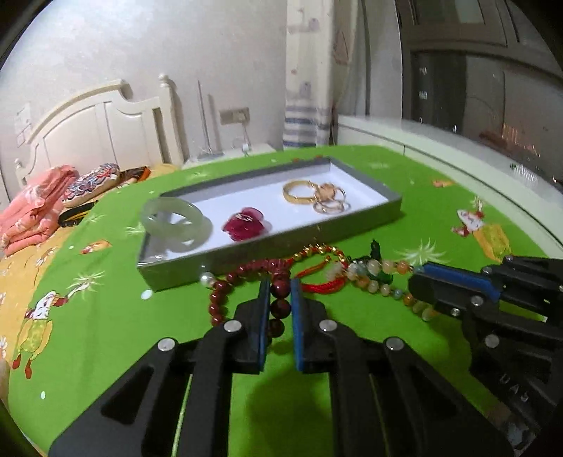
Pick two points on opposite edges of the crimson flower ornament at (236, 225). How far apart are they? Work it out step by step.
Actual size: about 4.6 cm
Edges: (222, 229), (263, 218)
Apparent size = sqrt((263 - 222)^2 + (229 - 218)^2) = 42 px
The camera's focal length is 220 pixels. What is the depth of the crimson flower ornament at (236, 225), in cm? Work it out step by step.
Depth = focal length * actual size / apparent size = 220 * 4.6 / 42 = 24.1 cm
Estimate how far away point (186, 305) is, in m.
0.167
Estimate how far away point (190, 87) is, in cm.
97.5
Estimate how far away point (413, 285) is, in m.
0.112
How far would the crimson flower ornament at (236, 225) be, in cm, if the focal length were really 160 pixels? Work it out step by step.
Depth = focal length * actual size / apparent size = 160 * 4.6 / 42 = 17.5 cm
